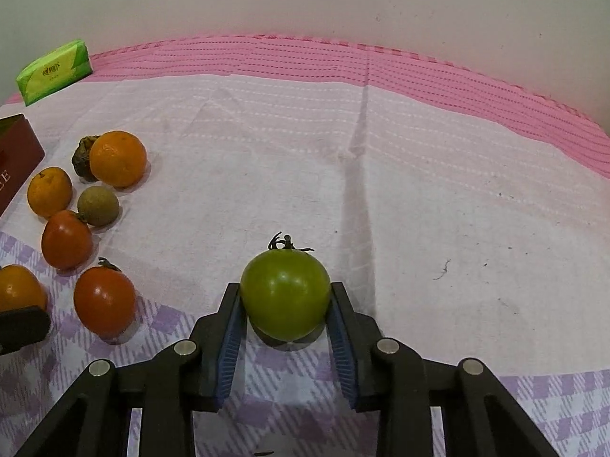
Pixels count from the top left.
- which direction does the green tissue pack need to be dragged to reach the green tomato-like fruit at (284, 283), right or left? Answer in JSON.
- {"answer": "right"}
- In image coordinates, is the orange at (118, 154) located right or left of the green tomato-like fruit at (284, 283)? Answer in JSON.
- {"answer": "left"}
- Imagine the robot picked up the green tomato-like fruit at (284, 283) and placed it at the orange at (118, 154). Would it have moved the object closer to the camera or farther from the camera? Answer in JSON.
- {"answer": "farther"}
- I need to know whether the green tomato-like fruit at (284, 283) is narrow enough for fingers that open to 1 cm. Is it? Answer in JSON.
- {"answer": false}
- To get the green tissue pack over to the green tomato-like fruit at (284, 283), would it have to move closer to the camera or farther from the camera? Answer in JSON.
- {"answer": "closer"}
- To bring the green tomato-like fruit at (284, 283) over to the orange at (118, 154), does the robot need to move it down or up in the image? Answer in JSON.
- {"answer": "up"}
